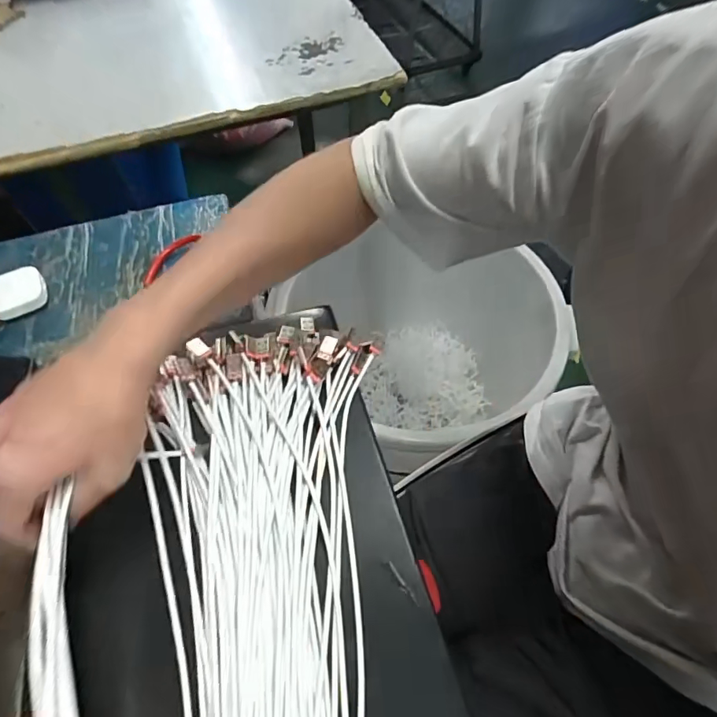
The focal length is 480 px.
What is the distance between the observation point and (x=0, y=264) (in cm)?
48.1

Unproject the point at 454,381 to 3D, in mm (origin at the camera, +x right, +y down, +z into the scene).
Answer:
(238, 55, 1195)

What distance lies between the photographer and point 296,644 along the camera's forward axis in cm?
29.5

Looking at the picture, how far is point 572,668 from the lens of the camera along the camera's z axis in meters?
0.449

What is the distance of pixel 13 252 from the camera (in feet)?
1.602

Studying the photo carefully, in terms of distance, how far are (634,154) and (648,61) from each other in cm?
4.1

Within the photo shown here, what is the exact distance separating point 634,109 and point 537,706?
17.68 inches

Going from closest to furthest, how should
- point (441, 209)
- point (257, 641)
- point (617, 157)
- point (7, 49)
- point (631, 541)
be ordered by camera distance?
1. point (617, 157)
2. point (257, 641)
3. point (441, 209)
4. point (631, 541)
5. point (7, 49)

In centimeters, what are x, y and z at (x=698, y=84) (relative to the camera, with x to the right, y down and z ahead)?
(15.0, -12.1, 20.9)

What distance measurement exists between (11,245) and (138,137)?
0.893 ft

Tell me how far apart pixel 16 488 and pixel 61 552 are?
0.152ft

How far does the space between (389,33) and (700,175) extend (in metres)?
2.205

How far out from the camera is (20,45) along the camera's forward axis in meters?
0.964

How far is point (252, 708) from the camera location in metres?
0.272

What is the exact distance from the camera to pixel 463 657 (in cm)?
45.6

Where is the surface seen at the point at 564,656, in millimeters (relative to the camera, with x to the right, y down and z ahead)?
(194, 280, 465)

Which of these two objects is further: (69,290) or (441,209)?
(69,290)

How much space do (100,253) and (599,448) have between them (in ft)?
1.821

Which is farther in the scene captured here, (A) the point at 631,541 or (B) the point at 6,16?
(B) the point at 6,16

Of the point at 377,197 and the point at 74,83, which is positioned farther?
the point at 74,83

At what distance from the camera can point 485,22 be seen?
201.2cm

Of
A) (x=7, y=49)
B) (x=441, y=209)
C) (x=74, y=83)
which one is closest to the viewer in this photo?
(x=441, y=209)

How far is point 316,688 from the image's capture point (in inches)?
11.33
